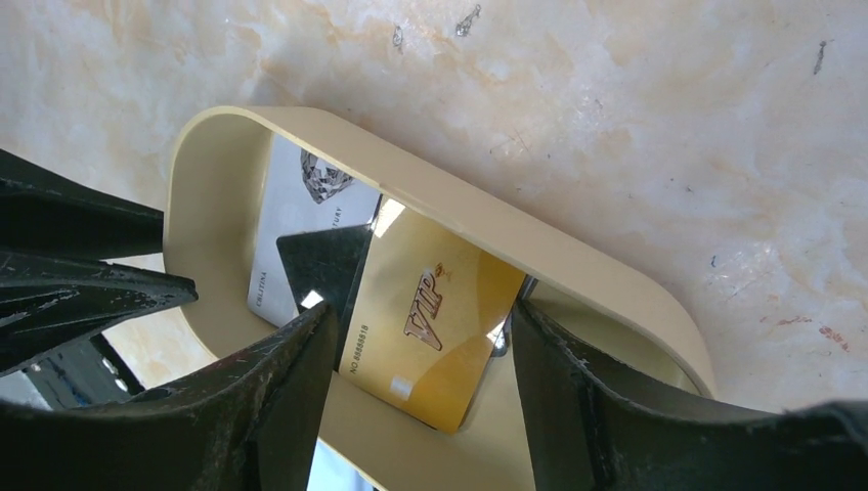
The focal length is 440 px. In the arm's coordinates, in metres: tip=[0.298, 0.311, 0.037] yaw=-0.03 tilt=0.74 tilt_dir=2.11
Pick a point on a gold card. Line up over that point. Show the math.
Gold card: at (438, 288)
Spot straight below the gripper: (430, 303)
Error right in the image ≈ 0.003 m
Error up in the image ≈ 0.006 m
Image right, in the arm's axes = (cos(yaw), sin(yaw)) = (cos(-0.03), sin(-0.03)) = (1.000, -0.030)
Image up, in the arm's axes = (-sin(yaw), cos(yaw)) = (0.030, 1.000)
Move = error right × image right + error up × image up = 0.003 × (1.000, -0.030) + 0.006 × (0.030, 1.000) = (0.003, 0.006) m
New position = tip + move = (0.298, 0.311) + (0.003, 0.006) = (0.301, 0.317) m
Distance to move = √(0.003² + 0.006²) = 0.007 m
Lined up before moving (within 0.02 m)? 0.007 < 0.02, so yes
